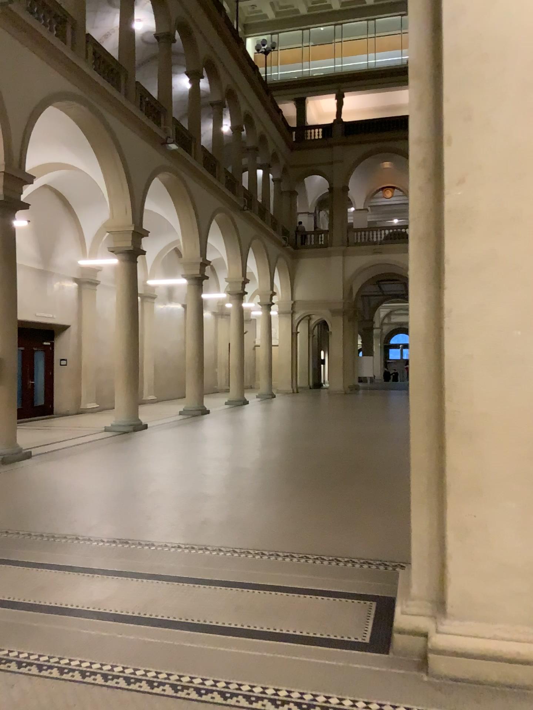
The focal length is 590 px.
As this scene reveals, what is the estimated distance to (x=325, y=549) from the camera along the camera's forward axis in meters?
4.80

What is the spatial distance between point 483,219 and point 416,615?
6.95 ft

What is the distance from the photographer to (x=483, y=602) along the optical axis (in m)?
2.99

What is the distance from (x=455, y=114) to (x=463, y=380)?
1.38 meters

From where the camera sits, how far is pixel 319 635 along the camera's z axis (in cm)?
339

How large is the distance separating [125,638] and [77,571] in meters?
1.18

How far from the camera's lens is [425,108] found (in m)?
3.26

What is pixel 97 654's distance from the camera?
318 centimetres

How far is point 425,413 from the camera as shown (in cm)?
324

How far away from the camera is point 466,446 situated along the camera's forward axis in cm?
305

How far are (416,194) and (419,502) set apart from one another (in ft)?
5.54

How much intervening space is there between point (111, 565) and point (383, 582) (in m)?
2.04

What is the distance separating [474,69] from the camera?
120 inches

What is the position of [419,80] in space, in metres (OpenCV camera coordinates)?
(0.86, -1.49, 3.29)

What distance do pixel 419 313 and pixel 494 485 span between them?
0.98 meters

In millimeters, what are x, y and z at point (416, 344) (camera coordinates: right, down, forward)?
(842, -19, 3291)

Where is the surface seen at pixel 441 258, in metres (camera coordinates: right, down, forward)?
(0.93, -0.47, 3.12)

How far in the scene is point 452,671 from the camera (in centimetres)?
296
